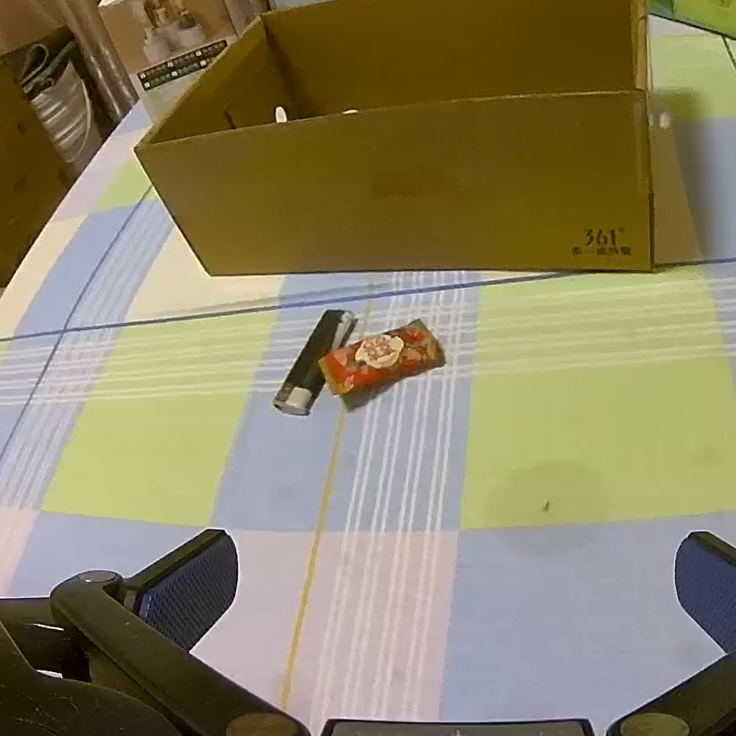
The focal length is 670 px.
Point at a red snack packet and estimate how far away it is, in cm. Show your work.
Position in the image: (401, 352)
Endpoints: (324, 377), (435, 339)
Apparent span = sqrt((435 - 324)^2 + (377 - 339)^2) = 117 px
Actual span: about 7.1 cm
Depth = focal length * actual span / apparent span = 670 * 7.1 / 117 = 40.7 cm
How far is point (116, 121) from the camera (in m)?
1.59
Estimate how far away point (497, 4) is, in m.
0.48
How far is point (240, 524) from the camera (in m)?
0.36
